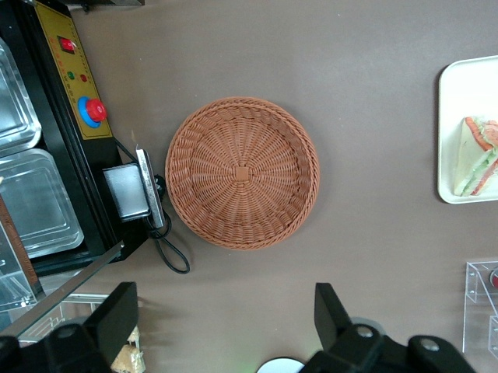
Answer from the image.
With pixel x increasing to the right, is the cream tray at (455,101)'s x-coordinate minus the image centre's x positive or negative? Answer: Positive.
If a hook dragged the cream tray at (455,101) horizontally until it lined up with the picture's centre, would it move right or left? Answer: Left.
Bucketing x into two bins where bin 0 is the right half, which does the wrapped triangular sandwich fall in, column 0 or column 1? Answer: Column 0.
